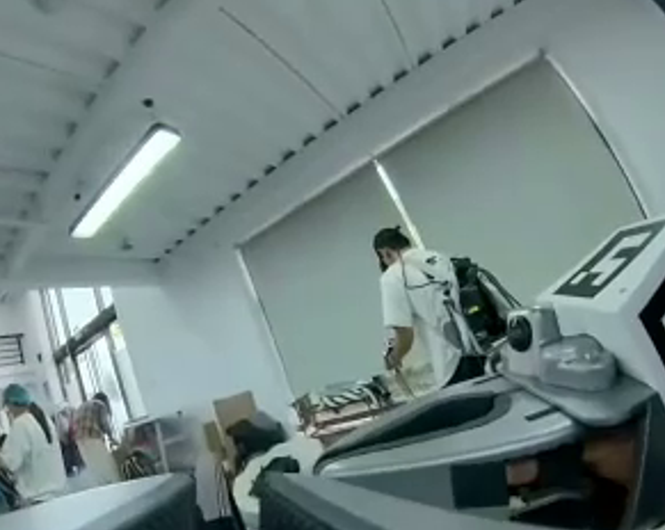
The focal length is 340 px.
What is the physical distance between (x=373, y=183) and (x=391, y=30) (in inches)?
56.93

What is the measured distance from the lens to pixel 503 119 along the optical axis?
3290 millimetres

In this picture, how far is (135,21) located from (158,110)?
744 millimetres

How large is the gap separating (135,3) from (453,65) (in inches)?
109.56

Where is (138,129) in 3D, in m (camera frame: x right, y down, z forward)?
(-1.367, -1.060, 2.221)

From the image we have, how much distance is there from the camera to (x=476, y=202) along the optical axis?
11.248ft

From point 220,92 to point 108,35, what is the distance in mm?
965

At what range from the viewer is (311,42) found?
2381mm

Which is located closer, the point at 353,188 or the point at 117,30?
the point at 117,30

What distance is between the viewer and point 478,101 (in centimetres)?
333.3

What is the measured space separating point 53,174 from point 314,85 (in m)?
2.21

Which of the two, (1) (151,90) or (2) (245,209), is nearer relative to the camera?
(1) (151,90)

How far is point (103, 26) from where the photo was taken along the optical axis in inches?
55.84

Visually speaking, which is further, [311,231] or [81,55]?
[311,231]

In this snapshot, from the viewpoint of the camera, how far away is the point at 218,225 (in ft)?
13.13

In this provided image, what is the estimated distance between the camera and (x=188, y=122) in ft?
8.09

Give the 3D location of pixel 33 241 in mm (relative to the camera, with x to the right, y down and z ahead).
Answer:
(-2578, -295, 2299)

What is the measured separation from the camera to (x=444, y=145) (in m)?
3.47

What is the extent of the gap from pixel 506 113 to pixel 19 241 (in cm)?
474.1

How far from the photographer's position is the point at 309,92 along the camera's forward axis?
9.497ft

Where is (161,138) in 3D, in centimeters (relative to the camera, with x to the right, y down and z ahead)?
(-100.5, -81.6, 190.4)
